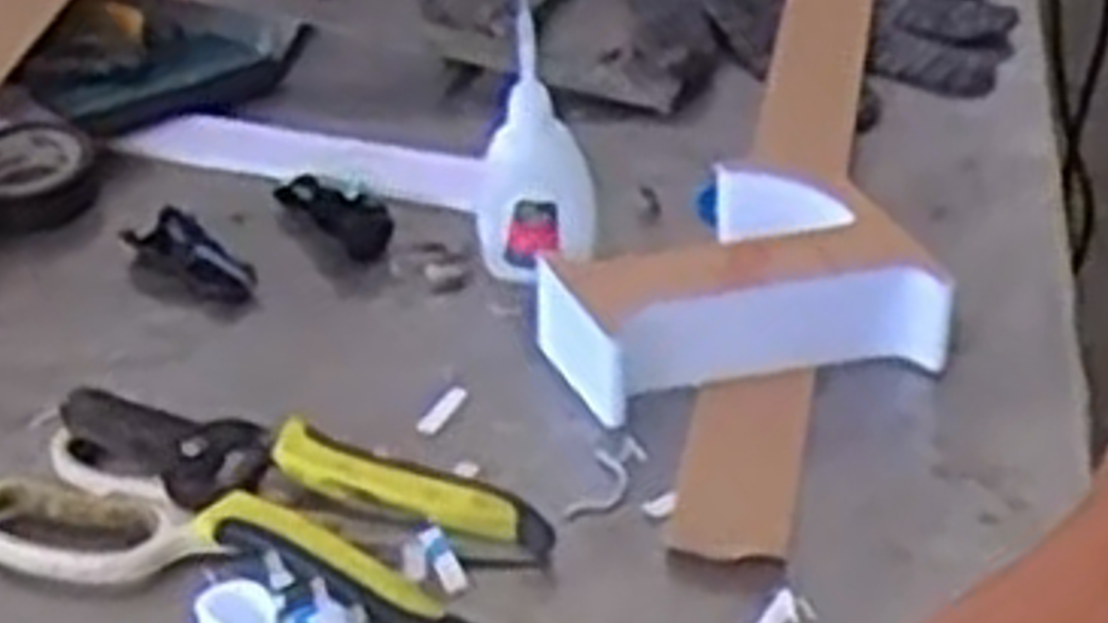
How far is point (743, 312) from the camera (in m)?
0.726
